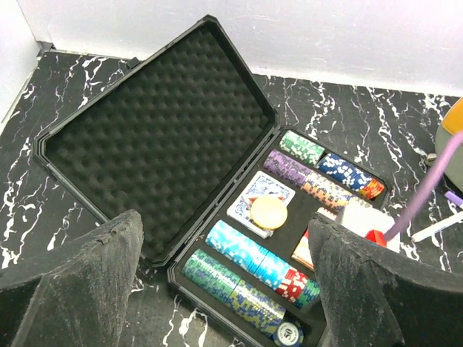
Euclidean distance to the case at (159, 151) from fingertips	12.4 inches
